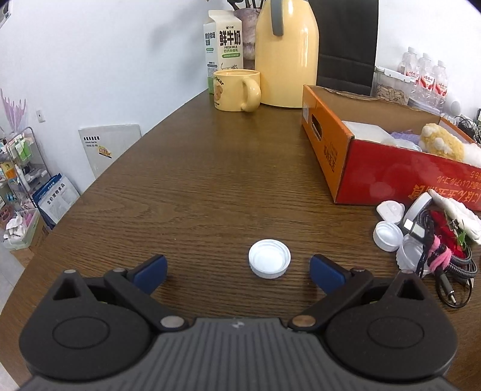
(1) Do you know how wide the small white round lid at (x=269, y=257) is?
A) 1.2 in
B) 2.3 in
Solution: A)
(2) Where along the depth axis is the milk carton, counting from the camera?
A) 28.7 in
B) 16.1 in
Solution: B)
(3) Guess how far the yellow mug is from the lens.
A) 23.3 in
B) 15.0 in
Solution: B)
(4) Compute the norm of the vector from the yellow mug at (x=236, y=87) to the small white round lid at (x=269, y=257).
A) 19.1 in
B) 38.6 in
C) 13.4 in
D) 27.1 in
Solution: C)
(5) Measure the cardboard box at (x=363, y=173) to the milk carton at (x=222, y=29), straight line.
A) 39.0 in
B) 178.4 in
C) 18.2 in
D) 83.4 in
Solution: C)
